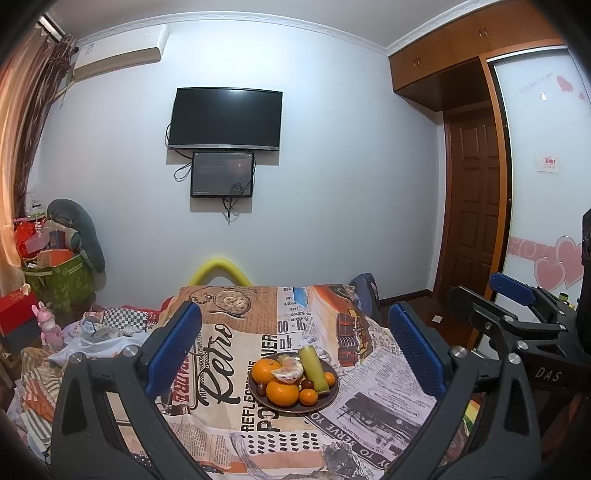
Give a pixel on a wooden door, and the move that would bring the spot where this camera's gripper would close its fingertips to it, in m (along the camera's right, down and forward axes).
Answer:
(477, 207), offset (1.648, -0.313, 1.447)

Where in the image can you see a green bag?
[61, 281]

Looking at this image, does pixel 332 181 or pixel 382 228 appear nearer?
pixel 332 181

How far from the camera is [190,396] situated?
0.335 meters

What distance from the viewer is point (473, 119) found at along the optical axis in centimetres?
143.6

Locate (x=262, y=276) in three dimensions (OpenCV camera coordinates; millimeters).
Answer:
(-238, 273, 1576)

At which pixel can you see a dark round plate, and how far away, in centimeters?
(330, 397), 36.9 centimeters

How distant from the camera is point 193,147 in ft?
4.017

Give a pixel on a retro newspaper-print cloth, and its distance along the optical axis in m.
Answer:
[229,369], 0.444 m

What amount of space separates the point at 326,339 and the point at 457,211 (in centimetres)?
198.9

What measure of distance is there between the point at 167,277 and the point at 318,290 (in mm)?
1092

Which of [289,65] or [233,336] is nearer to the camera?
[233,336]

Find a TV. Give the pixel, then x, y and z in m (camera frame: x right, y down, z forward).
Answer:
(225,118), at (-0.444, -0.753, 1.250)

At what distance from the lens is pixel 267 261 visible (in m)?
1.568

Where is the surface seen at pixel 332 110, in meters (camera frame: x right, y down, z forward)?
(0.274, -0.965, 1.525)

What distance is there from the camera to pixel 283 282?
163.5cm

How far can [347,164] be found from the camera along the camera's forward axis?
5.362 ft

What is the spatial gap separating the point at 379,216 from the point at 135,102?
210.2 cm

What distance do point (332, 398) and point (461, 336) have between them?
171.5 cm

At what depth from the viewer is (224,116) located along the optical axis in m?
1.244

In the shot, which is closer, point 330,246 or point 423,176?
point 330,246

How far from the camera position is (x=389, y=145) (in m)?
1.727
